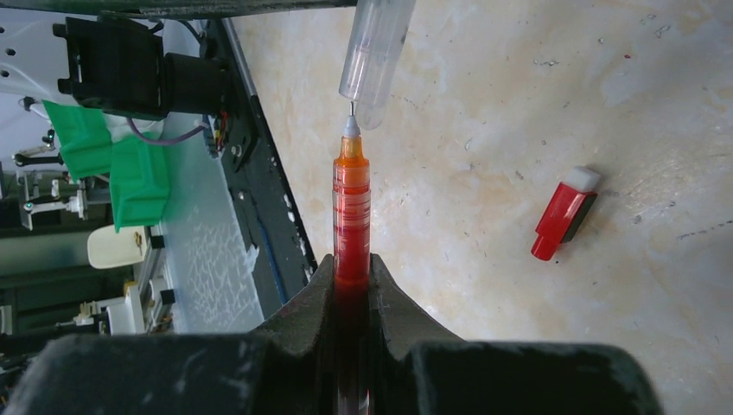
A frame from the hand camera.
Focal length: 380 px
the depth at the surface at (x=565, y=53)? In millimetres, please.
about 154 mm

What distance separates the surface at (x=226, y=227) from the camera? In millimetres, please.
about 474 mm

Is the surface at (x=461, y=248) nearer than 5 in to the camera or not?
no

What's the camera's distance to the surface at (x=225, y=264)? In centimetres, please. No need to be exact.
about 49 cm

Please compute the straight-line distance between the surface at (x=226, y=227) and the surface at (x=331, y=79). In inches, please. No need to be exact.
about 11 in

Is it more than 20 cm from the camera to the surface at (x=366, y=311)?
no

